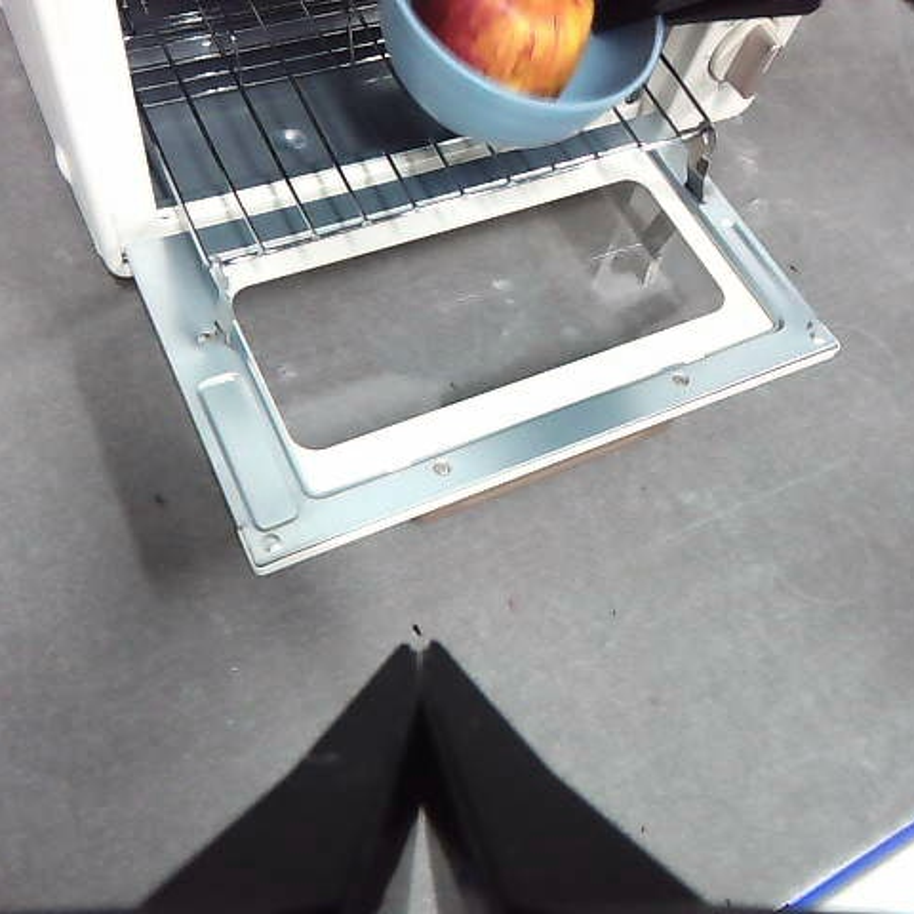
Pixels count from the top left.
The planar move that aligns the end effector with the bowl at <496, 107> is 2.8cm to the right and 8.1cm up.
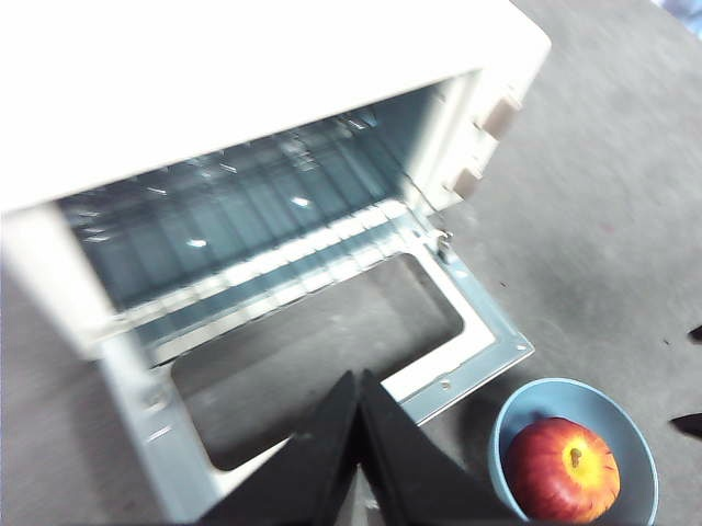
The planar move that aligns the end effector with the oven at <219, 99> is 7.4cm to the left and 6.0cm up.
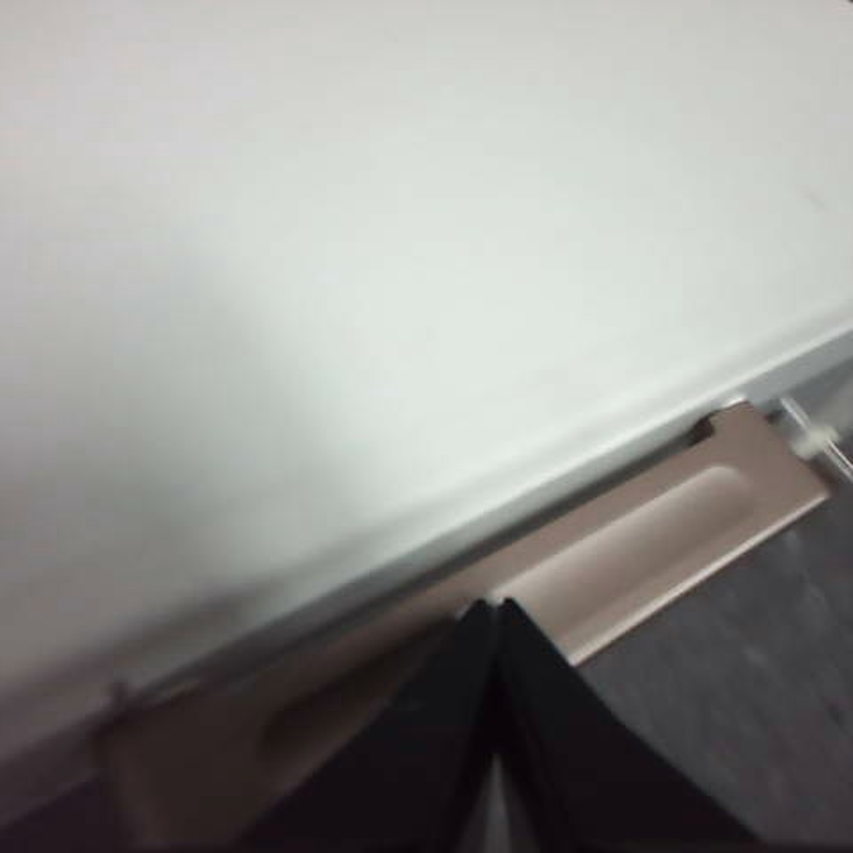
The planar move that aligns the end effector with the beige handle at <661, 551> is 2.8cm to the right and 0.1cm up.
